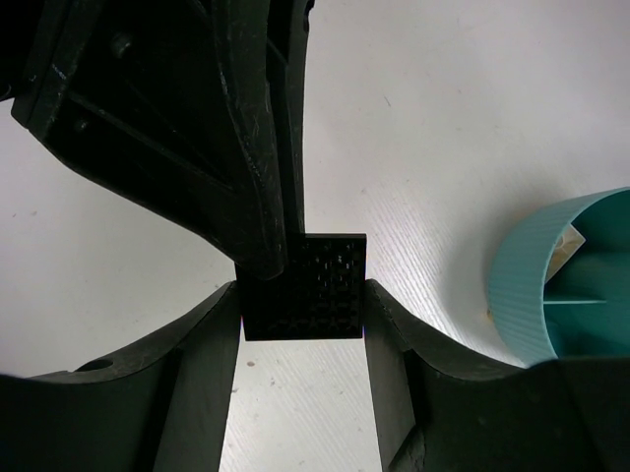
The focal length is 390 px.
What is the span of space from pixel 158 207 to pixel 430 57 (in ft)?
1.003

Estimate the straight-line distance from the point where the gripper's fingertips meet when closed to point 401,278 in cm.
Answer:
20.0

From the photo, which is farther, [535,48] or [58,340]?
[535,48]

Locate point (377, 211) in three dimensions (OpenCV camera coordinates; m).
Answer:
(0.052, -0.023, 0.334)

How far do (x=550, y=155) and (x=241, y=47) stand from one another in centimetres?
34.5

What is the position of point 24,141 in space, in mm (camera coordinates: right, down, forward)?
(-248, -83, 325)

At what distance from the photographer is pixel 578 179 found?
0.342 m

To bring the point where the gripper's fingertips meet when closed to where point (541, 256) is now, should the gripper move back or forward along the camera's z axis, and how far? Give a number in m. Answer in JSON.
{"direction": "forward", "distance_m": 0.099}

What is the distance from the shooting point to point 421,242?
33.5 cm

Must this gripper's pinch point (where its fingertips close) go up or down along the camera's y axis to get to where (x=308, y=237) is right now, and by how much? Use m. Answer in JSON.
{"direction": "up", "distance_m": 0.020}

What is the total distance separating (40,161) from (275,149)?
311 mm

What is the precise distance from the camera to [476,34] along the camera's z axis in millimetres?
344

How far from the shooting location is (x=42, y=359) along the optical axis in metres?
0.319

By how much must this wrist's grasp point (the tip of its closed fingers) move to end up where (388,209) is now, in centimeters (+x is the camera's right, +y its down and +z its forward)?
(6.6, -4.4, 18.6)

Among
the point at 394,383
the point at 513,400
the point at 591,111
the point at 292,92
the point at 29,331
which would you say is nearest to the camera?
the point at 513,400

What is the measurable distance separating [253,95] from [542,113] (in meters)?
0.340

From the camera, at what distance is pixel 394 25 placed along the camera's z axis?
1.120 ft

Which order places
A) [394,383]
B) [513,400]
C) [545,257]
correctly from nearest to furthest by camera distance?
1. [513,400]
2. [394,383]
3. [545,257]

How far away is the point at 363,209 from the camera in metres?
0.334

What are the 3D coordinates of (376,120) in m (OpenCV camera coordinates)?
(0.052, -0.103, 0.337)

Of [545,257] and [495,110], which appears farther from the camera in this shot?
[495,110]

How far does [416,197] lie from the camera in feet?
1.103

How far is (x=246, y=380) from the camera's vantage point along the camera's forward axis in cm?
32.5

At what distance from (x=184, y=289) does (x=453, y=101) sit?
0.283 metres

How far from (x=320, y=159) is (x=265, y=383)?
0.638 feet

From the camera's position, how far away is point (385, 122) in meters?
0.338

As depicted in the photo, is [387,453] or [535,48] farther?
[535,48]
